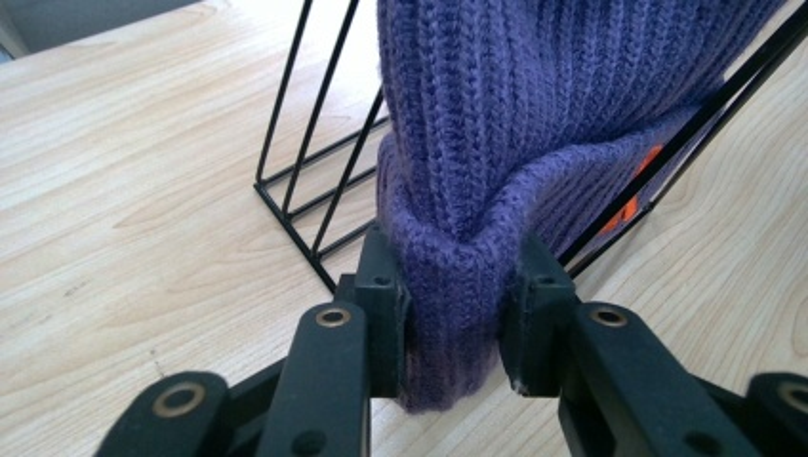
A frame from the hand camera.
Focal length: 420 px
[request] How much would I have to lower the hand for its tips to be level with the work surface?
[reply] The tips are 0.107 m up.
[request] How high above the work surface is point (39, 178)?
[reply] Its height is 0.000 m.
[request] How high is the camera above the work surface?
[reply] The camera is at 0.207 m.
